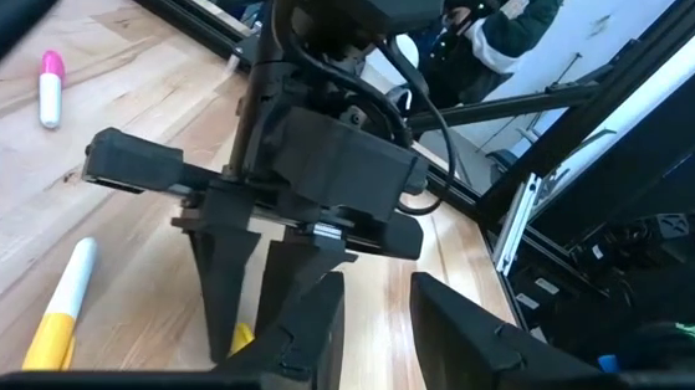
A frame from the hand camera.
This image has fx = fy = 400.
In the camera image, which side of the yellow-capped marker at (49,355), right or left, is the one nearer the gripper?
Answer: right
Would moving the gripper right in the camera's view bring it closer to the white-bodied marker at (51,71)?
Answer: no
